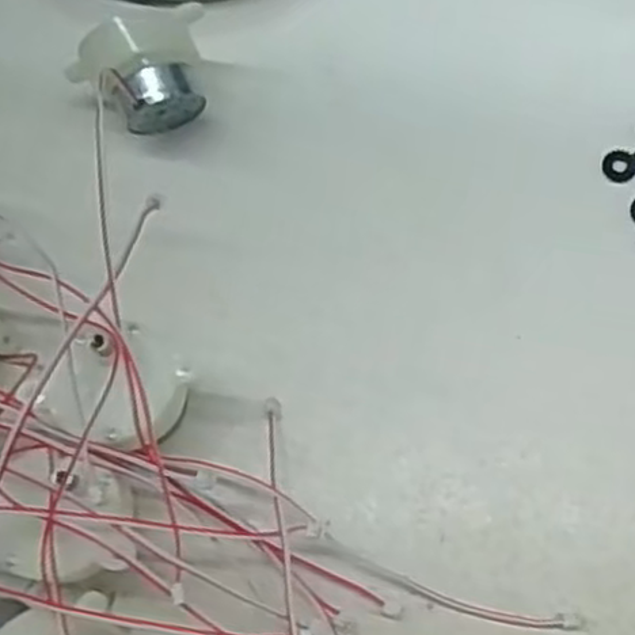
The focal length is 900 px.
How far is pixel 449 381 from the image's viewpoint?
10.02 inches

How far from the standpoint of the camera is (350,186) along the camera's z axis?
0.919 ft

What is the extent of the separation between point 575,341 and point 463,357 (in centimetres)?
3.3

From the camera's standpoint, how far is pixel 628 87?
10.96 inches

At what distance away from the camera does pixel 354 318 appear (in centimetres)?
26.5

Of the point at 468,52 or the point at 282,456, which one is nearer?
the point at 282,456

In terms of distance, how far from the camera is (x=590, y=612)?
223 mm

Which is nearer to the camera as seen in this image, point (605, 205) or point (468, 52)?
point (605, 205)

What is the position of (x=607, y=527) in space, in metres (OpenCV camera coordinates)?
(0.078, 0.056, 0.231)

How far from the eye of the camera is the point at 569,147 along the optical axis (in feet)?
0.901

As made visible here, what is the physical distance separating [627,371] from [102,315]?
141 millimetres

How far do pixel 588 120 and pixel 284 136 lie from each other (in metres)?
0.095

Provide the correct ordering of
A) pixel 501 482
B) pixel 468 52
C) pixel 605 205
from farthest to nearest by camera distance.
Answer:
pixel 468 52
pixel 605 205
pixel 501 482

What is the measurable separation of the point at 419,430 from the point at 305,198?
0.260 feet

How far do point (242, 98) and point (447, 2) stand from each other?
75mm

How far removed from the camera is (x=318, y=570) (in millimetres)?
236

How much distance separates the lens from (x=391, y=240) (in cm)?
27.2

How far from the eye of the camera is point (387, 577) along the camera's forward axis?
0.236 metres

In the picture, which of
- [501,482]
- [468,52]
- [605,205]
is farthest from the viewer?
[468,52]

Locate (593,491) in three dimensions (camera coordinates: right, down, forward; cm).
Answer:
(7.5, 4.8, 23.6)

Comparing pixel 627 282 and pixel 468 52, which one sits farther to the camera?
pixel 468 52

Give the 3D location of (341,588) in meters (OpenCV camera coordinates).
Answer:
(0.007, 0.071, 0.235)
